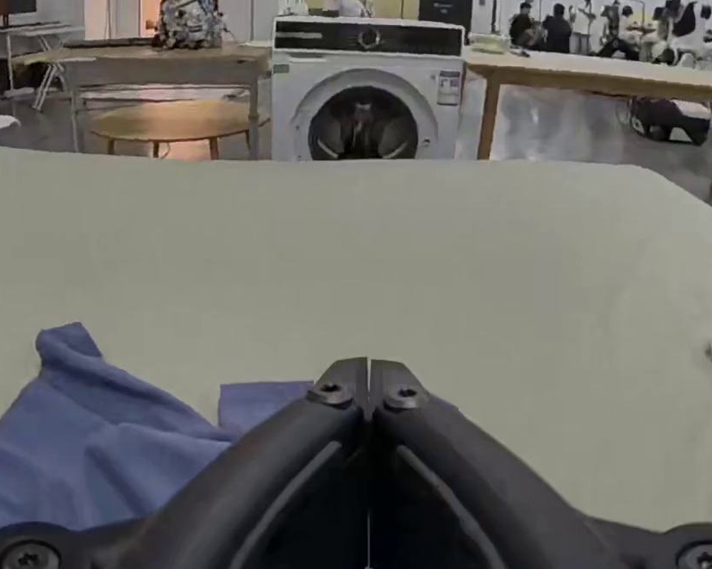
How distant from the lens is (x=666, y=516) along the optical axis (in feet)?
0.956

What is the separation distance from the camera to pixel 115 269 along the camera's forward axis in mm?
565

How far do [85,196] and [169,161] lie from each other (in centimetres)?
23.5

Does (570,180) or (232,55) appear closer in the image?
(570,180)

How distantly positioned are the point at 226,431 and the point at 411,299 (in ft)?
0.857

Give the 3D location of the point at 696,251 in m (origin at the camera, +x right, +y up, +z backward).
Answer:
(0.505, 0.019, -0.623)

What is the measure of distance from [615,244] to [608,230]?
51mm

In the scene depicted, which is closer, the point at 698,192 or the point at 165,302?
the point at 165,302

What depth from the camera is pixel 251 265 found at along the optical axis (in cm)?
60.2

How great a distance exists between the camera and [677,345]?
1.484 ft

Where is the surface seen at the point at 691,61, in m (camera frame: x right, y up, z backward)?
(2.865, 1.692, -3.174)

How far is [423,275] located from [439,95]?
972mm

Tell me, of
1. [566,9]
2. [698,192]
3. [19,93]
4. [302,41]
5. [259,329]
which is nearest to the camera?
[259,329]

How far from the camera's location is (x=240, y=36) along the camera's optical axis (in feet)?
18.189

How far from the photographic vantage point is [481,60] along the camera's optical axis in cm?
136.0

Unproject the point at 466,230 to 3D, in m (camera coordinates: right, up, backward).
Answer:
(0.161, 0.076, -0.702)

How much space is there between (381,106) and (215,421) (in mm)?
1266

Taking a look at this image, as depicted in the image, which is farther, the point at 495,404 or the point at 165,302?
the point at 165,302

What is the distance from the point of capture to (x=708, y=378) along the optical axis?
1.322ft

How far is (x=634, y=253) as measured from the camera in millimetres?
626

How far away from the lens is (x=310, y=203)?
0.776 m

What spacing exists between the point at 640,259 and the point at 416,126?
0.966 m

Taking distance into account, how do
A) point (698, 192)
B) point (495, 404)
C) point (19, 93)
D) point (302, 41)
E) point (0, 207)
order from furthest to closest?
point (19, 93)
point (698, 192)
point (302, 41)
point (0, 207)
point (495, 404)
